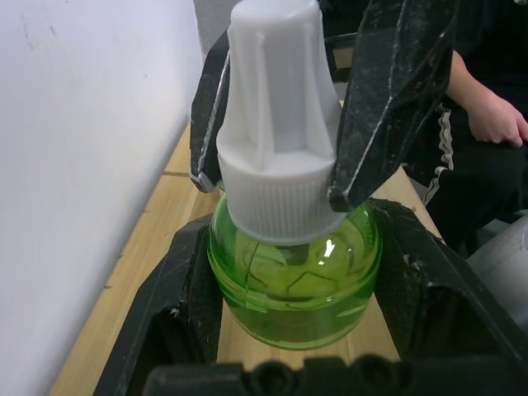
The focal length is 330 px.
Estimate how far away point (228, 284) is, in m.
0.07
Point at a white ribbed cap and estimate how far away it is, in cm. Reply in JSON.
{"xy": [277, 134], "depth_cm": 5.8}
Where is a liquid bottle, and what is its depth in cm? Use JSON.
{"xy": [294, 263], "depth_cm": 6.8}
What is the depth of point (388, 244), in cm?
7.4
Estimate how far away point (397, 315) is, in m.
0.07
